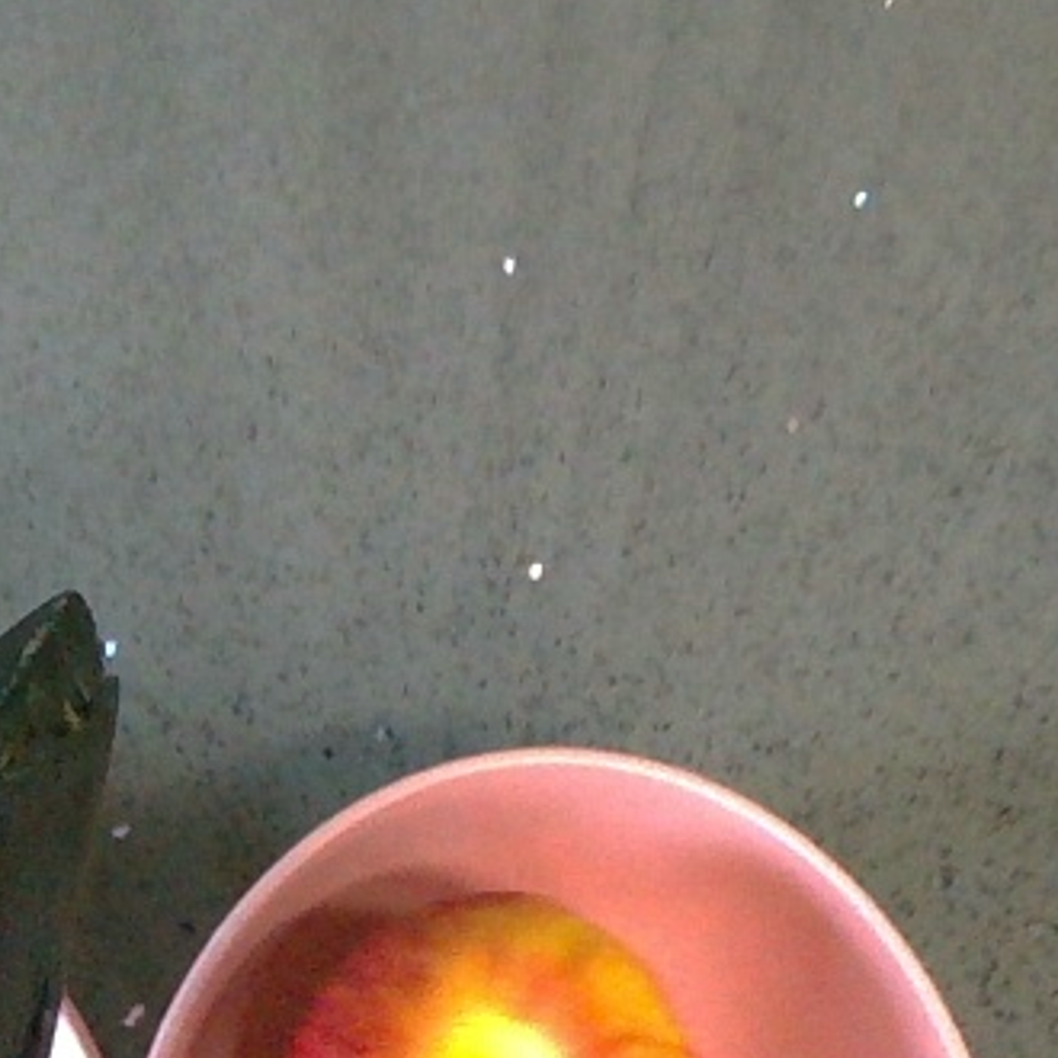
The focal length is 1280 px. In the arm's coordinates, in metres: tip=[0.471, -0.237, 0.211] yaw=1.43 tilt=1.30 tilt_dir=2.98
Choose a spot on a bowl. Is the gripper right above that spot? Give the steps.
Bowl: at (799, 995)
Going straight down, the gripper lands at: (469, 1054)
Offset right in the image ~ 0.059 m
Offset up in the image ~ 0.017 m
Image right, in the arm's axes = (cos(yaw), sin(yaw)) = (cos(1.43), sin(1.43)) = (0.140, 0.990)
Image up, in the arm's axes = (-sin(yaw), cos(yaw)) = (-0.990, 0.140)
Move = offset right * image right + offset up * image up = 0.059 * (0.140, 0.990) + 0.017 * (-0.990, 0.140) = (-0.009, 0.061) m
Goal = tip + move = (0.471, -0.237) + (-0.009, 0.061) = (0.462, -0.176) m
Distance to move = sqrt((-0.009)**2 + 0.061**2) = 0.062 m
Lined up (within 0.02 m)? 0.062 >= 0.02, so no
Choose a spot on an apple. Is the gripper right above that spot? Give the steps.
Apple: at (479, 995)
Going straight down, the gripper lands at: (469, 1054)
Offset right in the image ~ 0.002 m
Offset up in the image ~ 0.008 m
Image right, in the arm's axes = (cos(yaw), sin(yaw)) = (cos(1.43), sin(1.43)) = (0.140, 0.990)
Image up, in the arm's axes = (-sin(yaw), cos(yaw)) = (-0.990, 0.140)
Move = offset right * image right + offset up * image up = 0.002 * (0.140, 0.990) + 0.008 * (-0.990, 0.140) = (-0.008, 0.003) m
Goal = tip + move = (0.471, -0.237) + (-0.008, 0.003) = (0.463, -0.234) m
Distance to move = sqrt((-0.008)**2 + 0.003**2) = 0.009 m
Lined up (within 0.02 m)? 0.009 < 0.02, so yes
